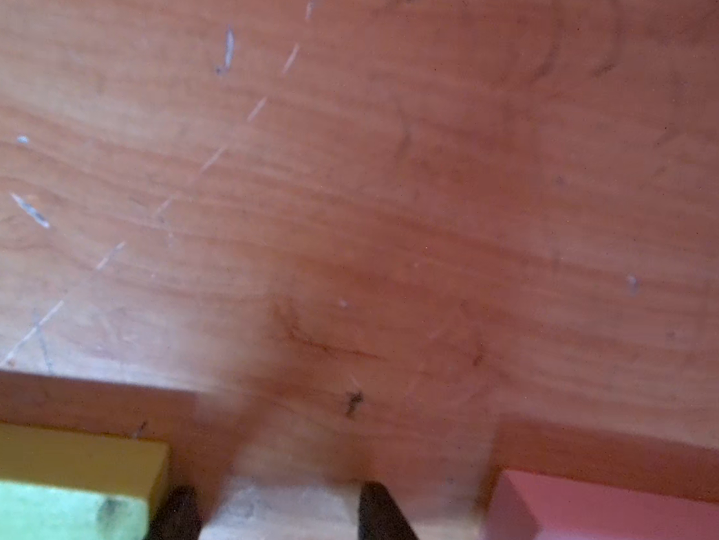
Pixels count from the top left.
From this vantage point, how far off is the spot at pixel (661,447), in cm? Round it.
Looks like 10 centimetres.
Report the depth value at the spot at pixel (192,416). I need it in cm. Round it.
Approximately 9 centimetres.
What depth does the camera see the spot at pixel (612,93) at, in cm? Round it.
Somewhere near 9 centimetres.
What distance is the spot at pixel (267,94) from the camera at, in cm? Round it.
It's roughly 8 centimetres from the lens.
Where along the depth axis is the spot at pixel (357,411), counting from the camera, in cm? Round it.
9 centimetres, roughly.
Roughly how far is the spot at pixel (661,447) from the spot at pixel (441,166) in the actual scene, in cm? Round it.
Just about 7 centimetres.
